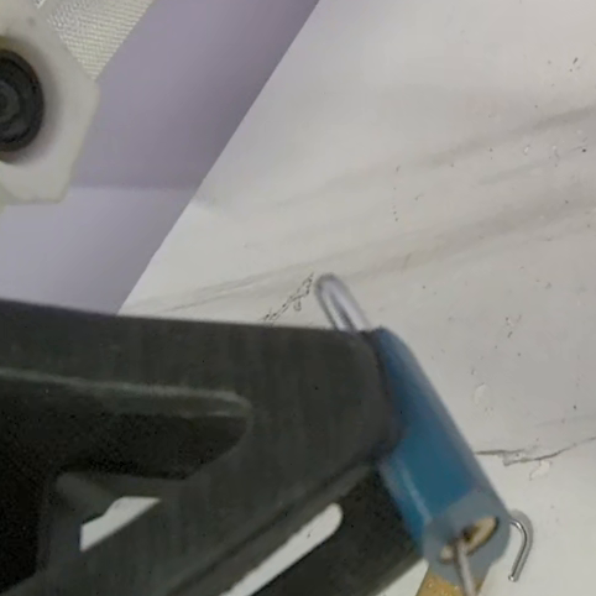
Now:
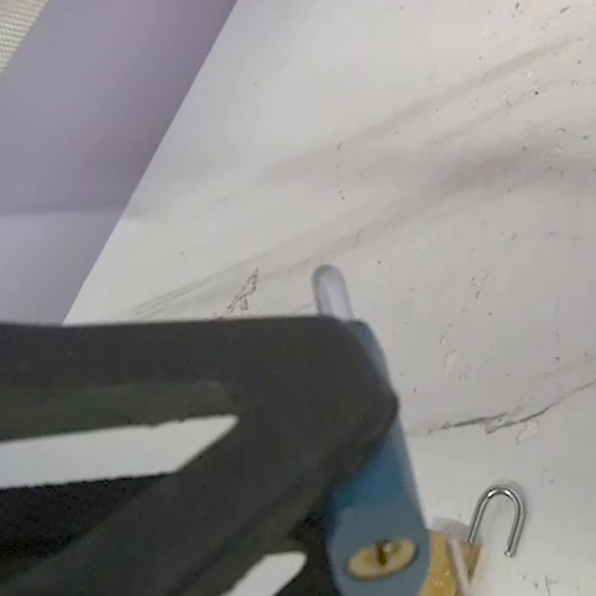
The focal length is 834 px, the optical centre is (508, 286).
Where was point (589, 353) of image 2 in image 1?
out of view
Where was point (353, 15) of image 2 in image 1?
[423, 41]
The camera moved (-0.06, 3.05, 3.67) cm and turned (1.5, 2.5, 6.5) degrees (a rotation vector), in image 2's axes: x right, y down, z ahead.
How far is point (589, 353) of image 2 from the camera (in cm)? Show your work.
Match in image 1: out of view, so can't triangulate
Depth by eye ≈ 33.6 cm
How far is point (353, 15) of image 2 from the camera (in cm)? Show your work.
Match in image 1: (423, 41)
Lens distortion: small, but non-square pixels can throw off triangulation
Depth by eye ≈ 55.0 cm
